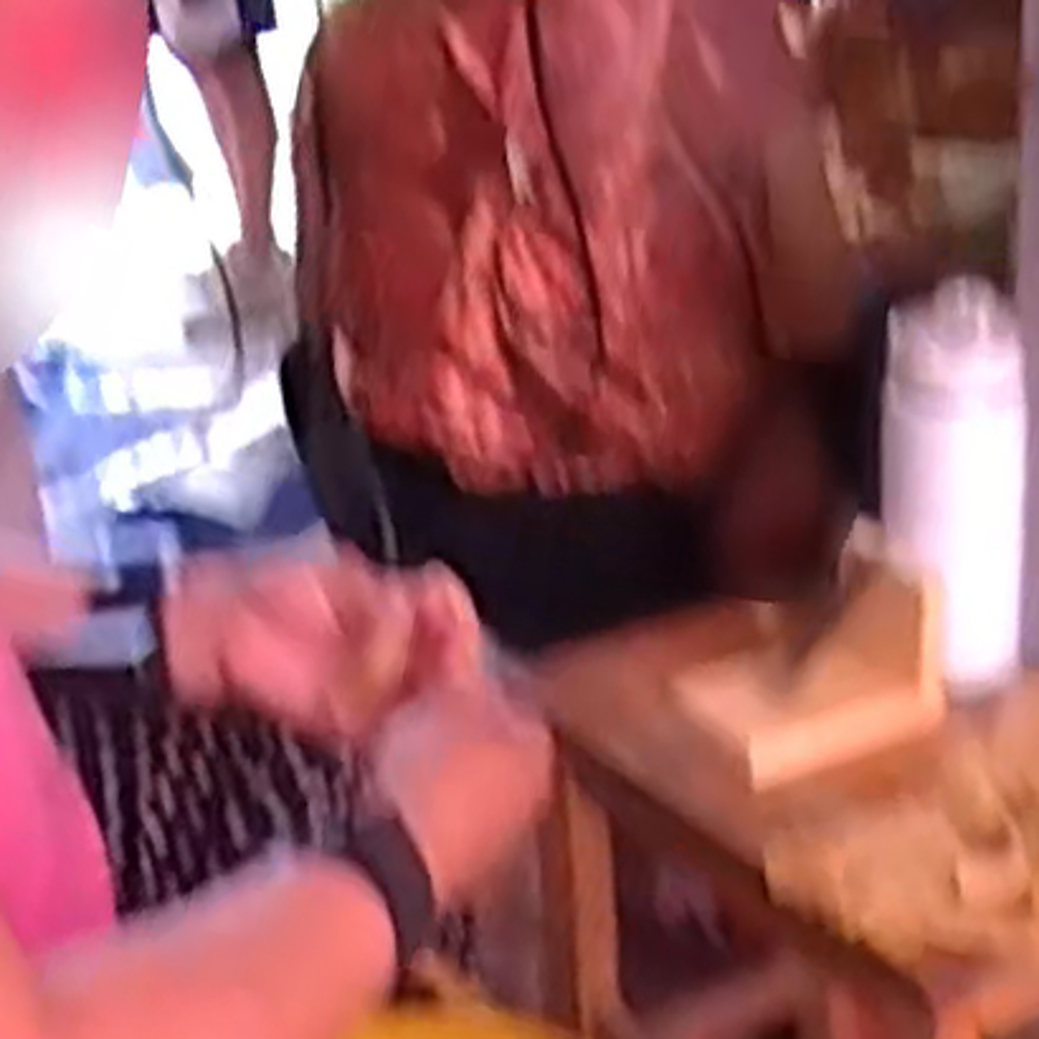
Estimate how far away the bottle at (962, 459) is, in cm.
87.5
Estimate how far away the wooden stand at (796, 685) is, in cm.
86.1
